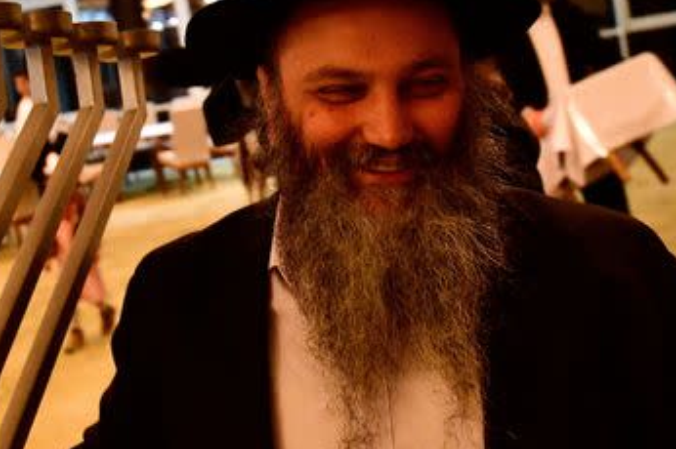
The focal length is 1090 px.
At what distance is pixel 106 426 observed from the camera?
1264 millimetres

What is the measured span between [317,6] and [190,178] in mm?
11788

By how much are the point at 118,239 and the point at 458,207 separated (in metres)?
8.01

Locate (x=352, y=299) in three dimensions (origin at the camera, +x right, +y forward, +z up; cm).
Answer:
(1, 117, -8)

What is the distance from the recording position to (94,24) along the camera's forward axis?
107 centimetres

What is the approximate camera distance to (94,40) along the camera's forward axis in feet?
3.58

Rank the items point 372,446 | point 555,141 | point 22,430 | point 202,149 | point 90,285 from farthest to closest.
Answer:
point 202,149 → point 90,285 → point 555,141 → point 372,446 → point 22,430

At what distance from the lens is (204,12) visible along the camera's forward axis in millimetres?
1306

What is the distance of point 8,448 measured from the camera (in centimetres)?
92

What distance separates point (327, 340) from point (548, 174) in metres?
3.42

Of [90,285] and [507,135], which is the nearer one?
[507,135]

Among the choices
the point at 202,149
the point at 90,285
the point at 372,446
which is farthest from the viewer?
the point at 202,149

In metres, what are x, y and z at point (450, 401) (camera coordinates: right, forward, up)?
(0.11, 1.14, -0.18)

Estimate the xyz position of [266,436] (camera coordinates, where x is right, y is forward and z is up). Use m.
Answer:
(-0.07, 1.12, -0.22)

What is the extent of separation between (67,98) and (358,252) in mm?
11971

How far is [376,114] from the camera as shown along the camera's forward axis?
1.17 meters

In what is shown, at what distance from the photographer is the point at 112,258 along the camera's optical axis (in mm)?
8090

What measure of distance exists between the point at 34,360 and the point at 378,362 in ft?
1.20

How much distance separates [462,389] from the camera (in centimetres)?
112

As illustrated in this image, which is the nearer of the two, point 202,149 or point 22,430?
point 22,430

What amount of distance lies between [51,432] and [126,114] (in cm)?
352

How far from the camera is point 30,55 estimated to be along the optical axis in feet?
3.42
